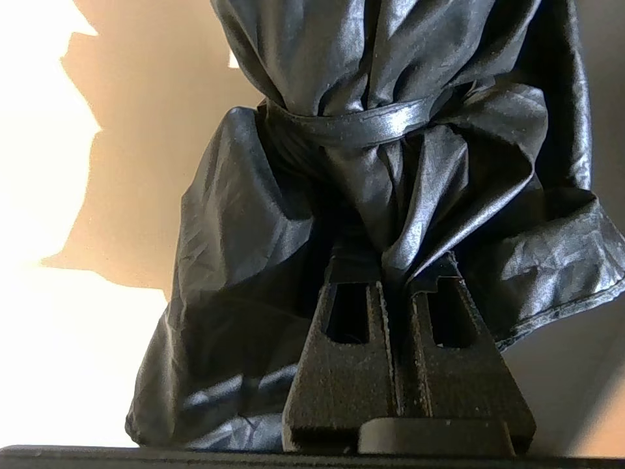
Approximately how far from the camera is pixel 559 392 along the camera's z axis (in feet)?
1.492

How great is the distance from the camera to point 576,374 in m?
0.433

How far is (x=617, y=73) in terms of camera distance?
299 mm

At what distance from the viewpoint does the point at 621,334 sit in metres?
0.388

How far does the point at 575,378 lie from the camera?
436 millimetres

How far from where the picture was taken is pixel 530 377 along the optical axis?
46.1 cm

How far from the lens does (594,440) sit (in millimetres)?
453
